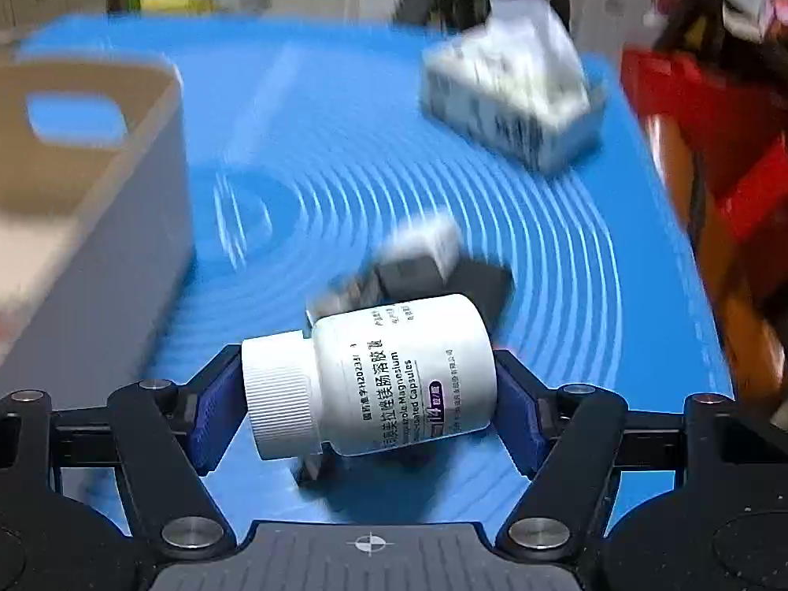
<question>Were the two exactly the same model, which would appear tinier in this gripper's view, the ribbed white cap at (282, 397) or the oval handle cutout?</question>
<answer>The oval handle cutout</answer>
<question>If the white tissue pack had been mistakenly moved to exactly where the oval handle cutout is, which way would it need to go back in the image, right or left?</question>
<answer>Right</answer>
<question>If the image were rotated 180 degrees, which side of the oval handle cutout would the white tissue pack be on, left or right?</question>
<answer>Left</answer>
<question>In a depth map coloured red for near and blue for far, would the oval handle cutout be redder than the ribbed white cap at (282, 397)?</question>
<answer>No</answer>
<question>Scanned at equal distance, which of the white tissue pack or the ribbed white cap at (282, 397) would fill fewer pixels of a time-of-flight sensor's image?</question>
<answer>The ribbed white cap</answer>
